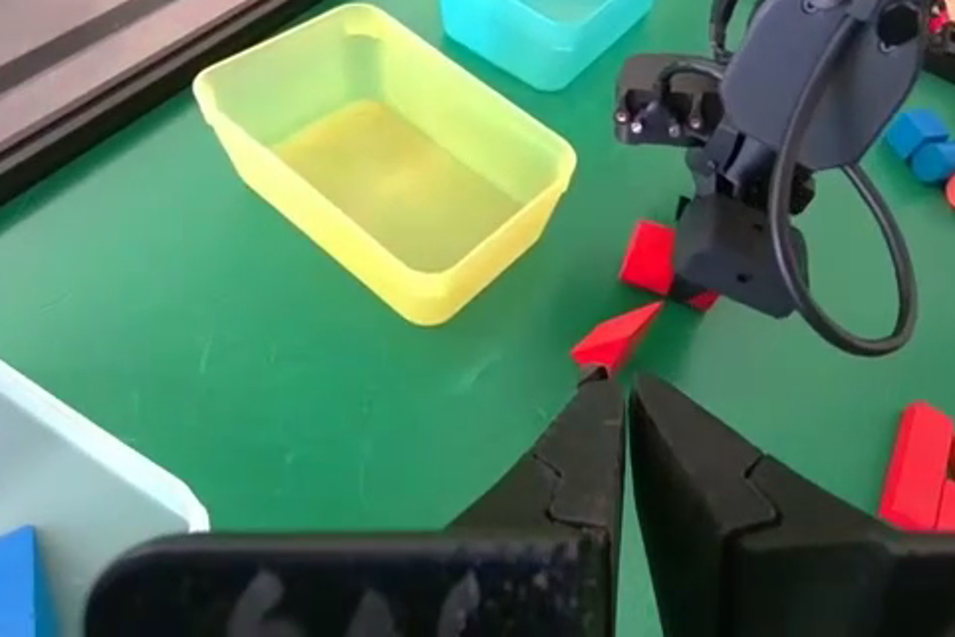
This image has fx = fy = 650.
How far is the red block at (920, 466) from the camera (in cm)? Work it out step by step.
Real size ≈ 2.9 cm
Endpoints: (892, 460), (946, 473)
Apparent size = sqrt((946 - 892)^2 + (473 - 460)^2) = 56 px
Depth = focal length * real size / apparent size = 650 * 2.9 / 56 = 33.7 cm
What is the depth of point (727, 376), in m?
0.380
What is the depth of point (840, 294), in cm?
43.2
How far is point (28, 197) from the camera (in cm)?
36.0
